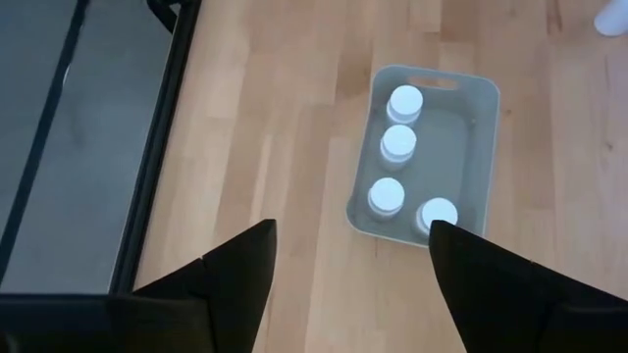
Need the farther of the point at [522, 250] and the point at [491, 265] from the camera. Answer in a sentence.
Comparing the point at [491, 265] and the point at [522, 250], the more distant object is the point at [522, 250].
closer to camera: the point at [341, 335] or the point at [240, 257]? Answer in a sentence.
Of the two, the point at [341, 335] and the point at [240, 257], the one nearest the camera is the point at [240, 257].
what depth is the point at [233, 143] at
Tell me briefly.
The depth of the point at [233, 143] is 463 millimeters.
